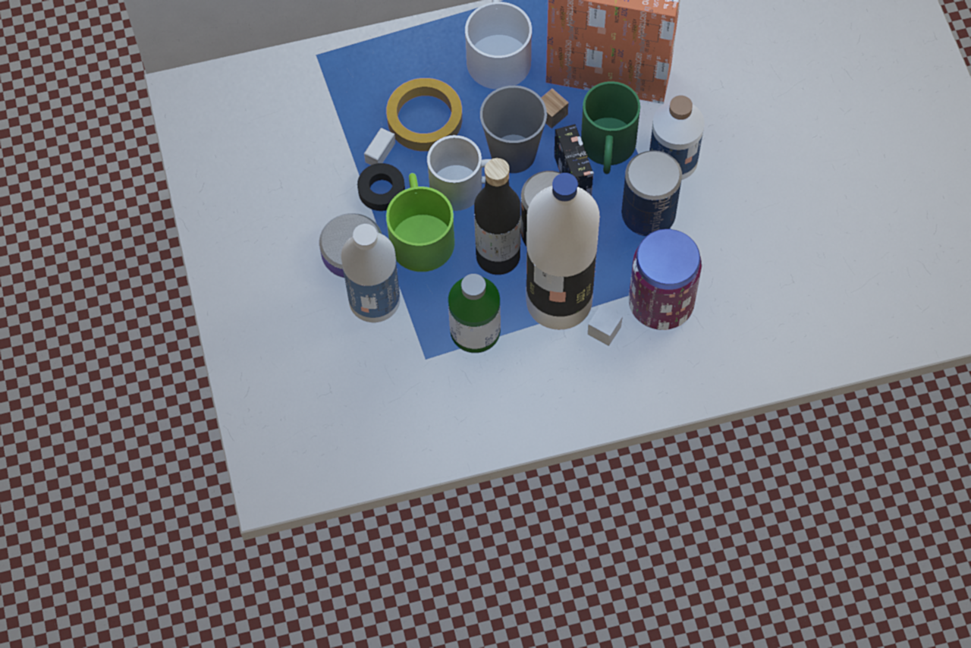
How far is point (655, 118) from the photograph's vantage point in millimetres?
2576

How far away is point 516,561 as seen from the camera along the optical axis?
3.121 m

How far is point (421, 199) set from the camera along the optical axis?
258.8cm

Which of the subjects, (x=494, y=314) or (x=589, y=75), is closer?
(x=494, y=314)

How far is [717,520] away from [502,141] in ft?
2.897

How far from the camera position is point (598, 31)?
2579 mm

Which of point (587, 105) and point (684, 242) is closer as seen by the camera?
point (684, 242)

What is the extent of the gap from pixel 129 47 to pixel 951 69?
1.554 m

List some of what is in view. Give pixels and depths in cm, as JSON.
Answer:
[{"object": "block", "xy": [379, 147], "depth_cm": 264.8}, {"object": "bottle", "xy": [370, 275], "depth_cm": 244.6}]

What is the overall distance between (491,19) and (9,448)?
3.723 feet

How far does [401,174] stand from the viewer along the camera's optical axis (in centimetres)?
263.8

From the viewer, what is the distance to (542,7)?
277.5 cm

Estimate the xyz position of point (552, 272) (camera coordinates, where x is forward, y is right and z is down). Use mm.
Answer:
(2408, 83, -64)

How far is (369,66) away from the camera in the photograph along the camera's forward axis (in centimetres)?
273.6

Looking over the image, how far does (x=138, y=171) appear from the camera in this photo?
11.287ft

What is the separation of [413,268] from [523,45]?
0.345 metres

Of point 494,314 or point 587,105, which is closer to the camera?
point 494,314

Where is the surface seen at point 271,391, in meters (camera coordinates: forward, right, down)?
(2.524, -0.278, 0.087)
